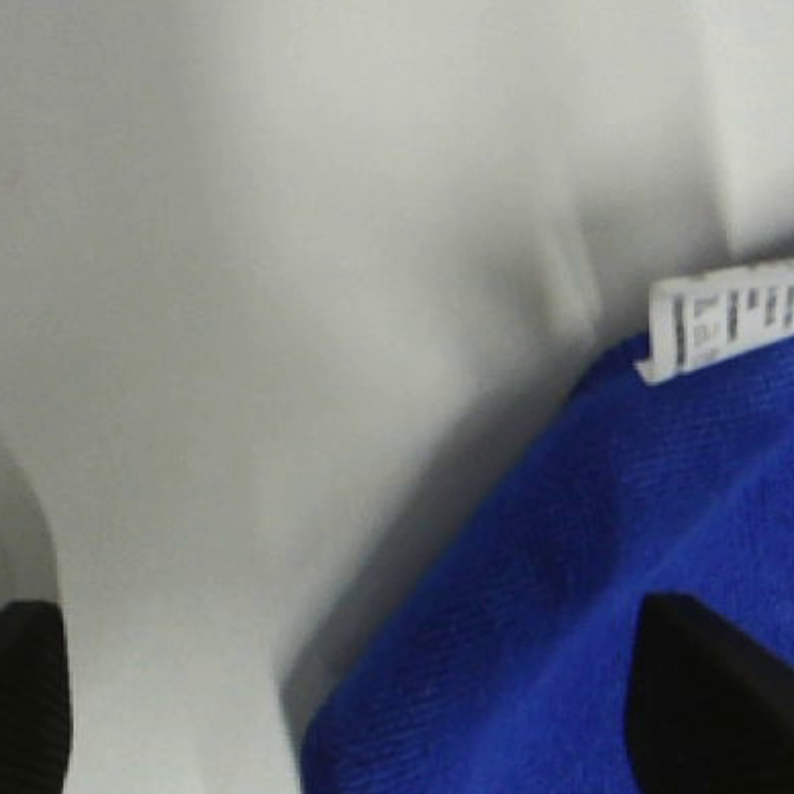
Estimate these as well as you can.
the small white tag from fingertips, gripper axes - right 0.047 m, then up 0.038 m, then forward 0.022 m
